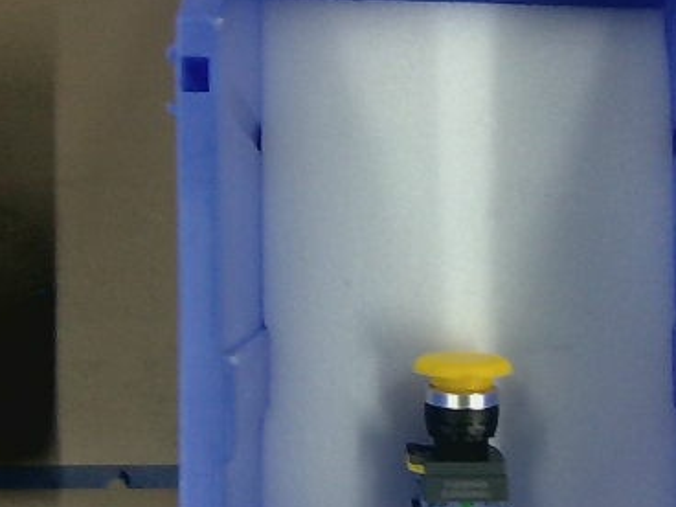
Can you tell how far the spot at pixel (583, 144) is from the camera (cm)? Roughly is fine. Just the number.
36
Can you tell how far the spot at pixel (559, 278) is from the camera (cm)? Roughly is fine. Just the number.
35
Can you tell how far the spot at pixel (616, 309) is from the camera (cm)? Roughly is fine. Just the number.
35
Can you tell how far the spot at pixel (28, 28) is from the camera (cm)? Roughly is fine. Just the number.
39
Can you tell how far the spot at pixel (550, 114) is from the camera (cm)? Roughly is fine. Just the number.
36
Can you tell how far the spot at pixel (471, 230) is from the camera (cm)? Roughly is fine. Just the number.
35
